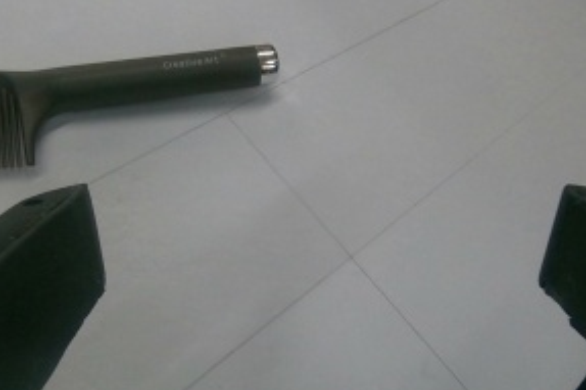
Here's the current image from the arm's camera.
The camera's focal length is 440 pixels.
[request] Tapping the dark handle on its left edge sends it which way, toward the centre or away from the centre of the image?
[reply] toward the centre
[request] If the dark handle were slid straight up to the top edge of the photo, would it still be in the right half?
[reply] no
